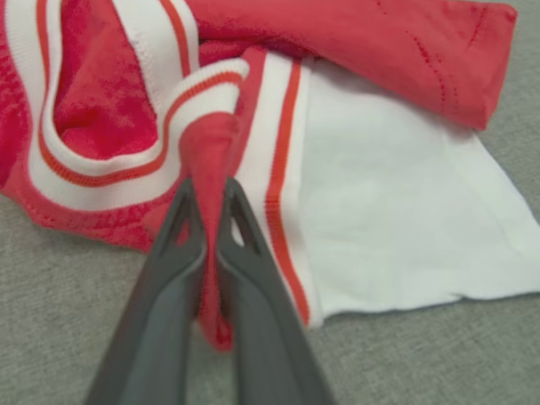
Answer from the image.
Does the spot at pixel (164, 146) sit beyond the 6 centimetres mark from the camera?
yes

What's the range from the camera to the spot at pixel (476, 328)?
about 14 centimetres

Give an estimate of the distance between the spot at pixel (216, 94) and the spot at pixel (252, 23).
about 3 centimetres

